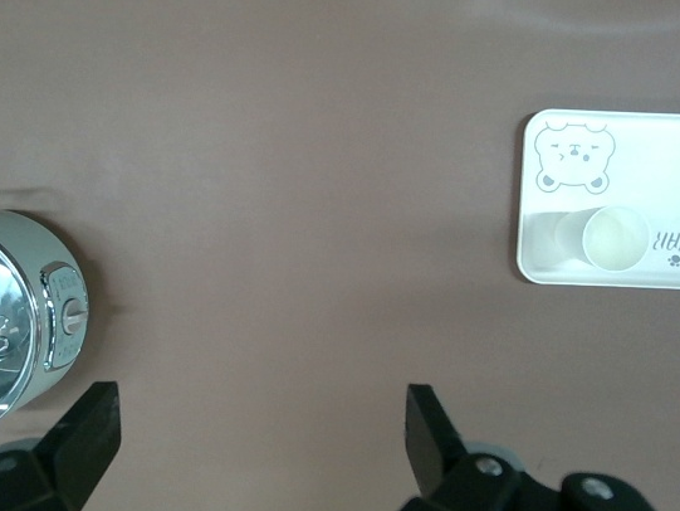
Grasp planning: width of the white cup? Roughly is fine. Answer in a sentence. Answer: A grasp on the white cup requires a jaw opening of about 68 mm.
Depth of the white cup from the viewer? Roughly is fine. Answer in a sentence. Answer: In this image, the depth of the white cup is roughly 541 mm.
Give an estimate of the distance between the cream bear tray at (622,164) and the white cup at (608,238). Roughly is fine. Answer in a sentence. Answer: As the crow flies, the cream bear tray at (622,164) to the white cup at (608,238) is 140 mm.
